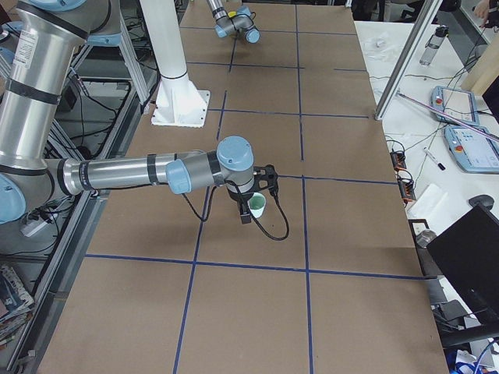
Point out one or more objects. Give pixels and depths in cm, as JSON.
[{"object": "aluminium frame post", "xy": [429, 13], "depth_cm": 101.6}, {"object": "clear water bottle", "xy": [433, 44], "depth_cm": 181.8}, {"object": "white pedestal column with base", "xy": [180, 103], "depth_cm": 138.3}, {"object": "black monitor", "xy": [467, 252], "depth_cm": 82.4}, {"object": "long reacher grabber stick", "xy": [471, 125], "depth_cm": 152.0}]
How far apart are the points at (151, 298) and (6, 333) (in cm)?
115.0
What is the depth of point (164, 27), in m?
1.089
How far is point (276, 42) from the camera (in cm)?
186.5
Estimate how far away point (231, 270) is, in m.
1.007
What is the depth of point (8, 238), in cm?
186.0
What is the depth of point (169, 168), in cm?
62.2
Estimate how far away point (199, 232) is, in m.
1.091
